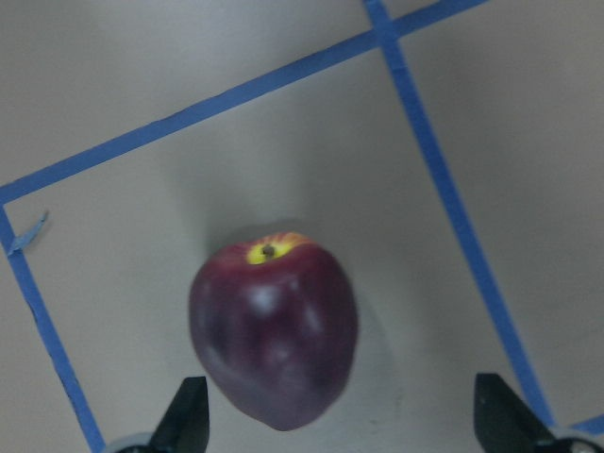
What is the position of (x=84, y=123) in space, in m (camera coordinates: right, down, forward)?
(-0.122, -0.058, 0.242)

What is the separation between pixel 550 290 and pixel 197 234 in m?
0.194

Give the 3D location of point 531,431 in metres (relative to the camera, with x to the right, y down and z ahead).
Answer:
(0.057, 0.051, 0.110)

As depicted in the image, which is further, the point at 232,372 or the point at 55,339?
the point at 55,339

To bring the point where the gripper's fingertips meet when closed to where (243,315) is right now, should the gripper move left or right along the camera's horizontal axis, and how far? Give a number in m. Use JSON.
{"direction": "left", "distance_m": 0.038}

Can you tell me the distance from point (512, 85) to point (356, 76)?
0.082 meters

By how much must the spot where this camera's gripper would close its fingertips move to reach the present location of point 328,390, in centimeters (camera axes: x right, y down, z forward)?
(-0.2, 1.5, 3.4)

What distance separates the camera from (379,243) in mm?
238

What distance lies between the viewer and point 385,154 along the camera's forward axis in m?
0.235

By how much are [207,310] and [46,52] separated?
173mm

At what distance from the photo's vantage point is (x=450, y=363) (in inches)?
9.43

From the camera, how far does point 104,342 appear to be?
0.815 feet

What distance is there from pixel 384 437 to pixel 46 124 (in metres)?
0.256

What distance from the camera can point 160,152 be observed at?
241mm

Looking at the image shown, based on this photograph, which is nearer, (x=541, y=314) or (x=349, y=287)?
(x=349, y=287)

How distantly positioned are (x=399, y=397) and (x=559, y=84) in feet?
0.616

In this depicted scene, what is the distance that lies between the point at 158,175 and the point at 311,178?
0.085 m

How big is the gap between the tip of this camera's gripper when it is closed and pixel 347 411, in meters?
0.096

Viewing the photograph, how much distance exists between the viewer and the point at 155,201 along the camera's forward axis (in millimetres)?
242

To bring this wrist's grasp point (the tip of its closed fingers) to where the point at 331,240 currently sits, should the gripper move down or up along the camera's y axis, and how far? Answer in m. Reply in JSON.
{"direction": "up", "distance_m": 0.051}

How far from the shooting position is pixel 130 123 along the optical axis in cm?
24.1

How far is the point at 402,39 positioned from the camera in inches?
9.10

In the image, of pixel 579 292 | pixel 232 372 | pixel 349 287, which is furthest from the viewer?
pixel 579 292

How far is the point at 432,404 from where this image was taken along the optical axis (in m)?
0.241

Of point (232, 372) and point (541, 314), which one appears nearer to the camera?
point (232, 372)

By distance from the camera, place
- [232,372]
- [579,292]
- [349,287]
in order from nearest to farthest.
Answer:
[232,372], [349,287], [579,292]

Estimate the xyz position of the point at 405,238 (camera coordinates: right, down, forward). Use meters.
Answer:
(0.055, 0.005, 0.237)
